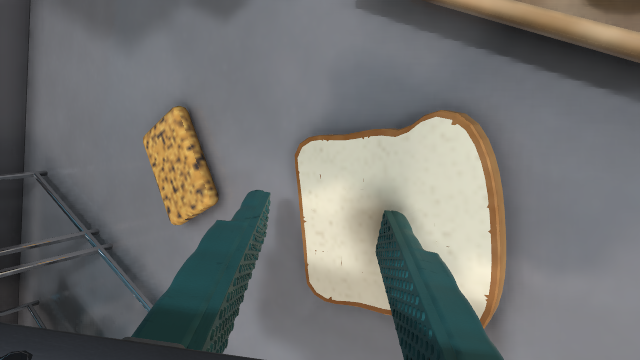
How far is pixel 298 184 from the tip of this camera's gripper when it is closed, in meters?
0.045

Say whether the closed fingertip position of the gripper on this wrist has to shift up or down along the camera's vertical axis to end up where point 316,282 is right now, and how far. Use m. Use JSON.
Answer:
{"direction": "down", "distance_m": 0.040}

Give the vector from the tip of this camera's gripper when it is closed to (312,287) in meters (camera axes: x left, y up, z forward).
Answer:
(0.007, -0.044, 0.042)

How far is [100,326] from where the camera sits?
476 mm

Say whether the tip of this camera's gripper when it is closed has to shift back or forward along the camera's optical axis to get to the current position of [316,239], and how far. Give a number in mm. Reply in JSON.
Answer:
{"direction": "forward", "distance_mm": 35}

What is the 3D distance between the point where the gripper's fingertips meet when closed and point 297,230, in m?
0.065

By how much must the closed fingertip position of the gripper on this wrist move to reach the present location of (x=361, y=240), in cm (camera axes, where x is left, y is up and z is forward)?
(-2.1, -1.1, 1.6)

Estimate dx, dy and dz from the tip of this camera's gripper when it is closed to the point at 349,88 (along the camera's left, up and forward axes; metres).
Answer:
(-0.015, 0.074, 0.024)

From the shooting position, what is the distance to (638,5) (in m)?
0.146

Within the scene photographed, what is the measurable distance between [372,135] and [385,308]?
9.3 centimetres

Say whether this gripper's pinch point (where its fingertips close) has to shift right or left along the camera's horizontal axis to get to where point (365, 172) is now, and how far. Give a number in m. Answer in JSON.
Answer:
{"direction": "right", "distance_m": 0.022}

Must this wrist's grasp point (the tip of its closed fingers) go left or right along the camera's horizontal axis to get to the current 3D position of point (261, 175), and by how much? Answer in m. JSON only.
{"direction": "left", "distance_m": 0.043}

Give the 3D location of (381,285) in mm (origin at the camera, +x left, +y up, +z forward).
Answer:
(-33, -57, 219)

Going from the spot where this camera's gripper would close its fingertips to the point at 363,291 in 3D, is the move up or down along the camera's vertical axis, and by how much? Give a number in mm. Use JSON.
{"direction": "down", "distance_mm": 40}

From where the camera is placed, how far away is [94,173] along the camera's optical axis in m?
0.437

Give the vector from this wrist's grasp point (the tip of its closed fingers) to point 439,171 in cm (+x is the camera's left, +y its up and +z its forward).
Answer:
(-5.4, 2.6, -1.6)

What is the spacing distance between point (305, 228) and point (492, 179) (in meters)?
0.113

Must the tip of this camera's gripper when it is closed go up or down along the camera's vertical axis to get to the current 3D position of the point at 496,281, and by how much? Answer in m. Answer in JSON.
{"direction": "down", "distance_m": 0.024}

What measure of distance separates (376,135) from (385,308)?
0.093m

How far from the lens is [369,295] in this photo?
0.224 m
